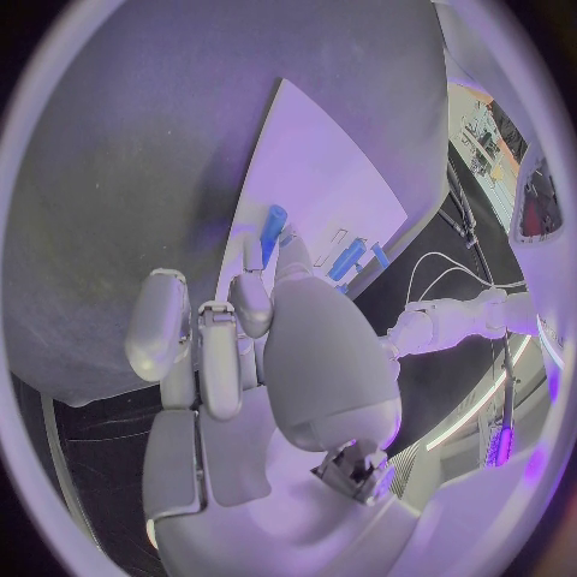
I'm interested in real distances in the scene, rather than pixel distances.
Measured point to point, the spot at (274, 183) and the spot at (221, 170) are 37 millimeters apart.
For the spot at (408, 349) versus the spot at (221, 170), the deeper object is the spot at (408, 349).
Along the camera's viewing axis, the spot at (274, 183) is 103 millimeters out.
